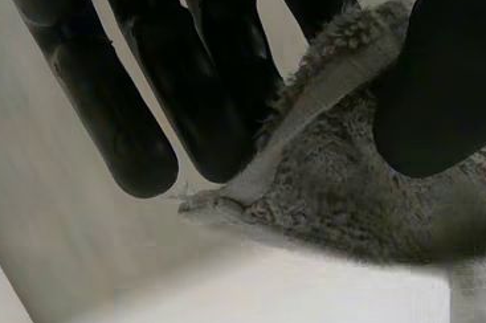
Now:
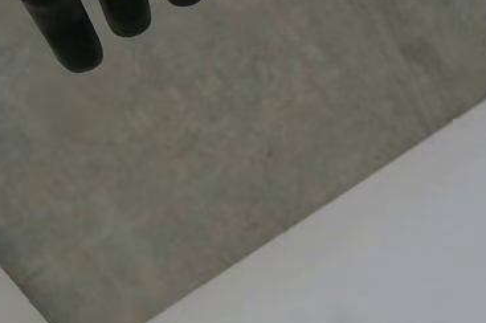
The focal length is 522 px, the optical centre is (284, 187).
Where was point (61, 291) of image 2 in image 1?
[32, 259]
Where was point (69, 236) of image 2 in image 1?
[51, 205]
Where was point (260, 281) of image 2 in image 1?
[236, 281]
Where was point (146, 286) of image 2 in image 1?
[119, 268]
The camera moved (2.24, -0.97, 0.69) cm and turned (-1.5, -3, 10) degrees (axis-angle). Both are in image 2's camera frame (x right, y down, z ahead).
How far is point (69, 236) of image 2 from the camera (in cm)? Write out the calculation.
Same point in image 1: (51, 205)
Lens distortion: small
With the camera's turn undone = (51, 205) rotated by (1.5, 3, -10) degrees = (89, 228)
Disparity in x = 89 - 69 = 20 px
Pixels from centre = 89 - 284 = -195 px
Depth = (focal length · move right - pixels from centre · move ahead) / disparity = (522 · 2.24 - (-195) · 0.69) / 20 = (1169.28 - (-134.55)) / 20 = 1303.83 / 20 = 65.2 cm
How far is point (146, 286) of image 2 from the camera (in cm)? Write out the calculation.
Same point in image 1: (119, 268)
Lens distortion: small
With the camera's turn undone = (119, 268) rotated by (1.5, 3, -10) degrees = (164, 278)
Disparity in x = 164 - 146 = 18 px
Pixels from centre = 164 - 284 = -120 px
Depth = (focal length · move right - pixels from centre · move ahead) / disparity = (522 · 2.24 - (-120) · 0.69) / 18 = (1169.28 - (-82.8)) / 18 = 1252.08 / 18 = 69.6 cm
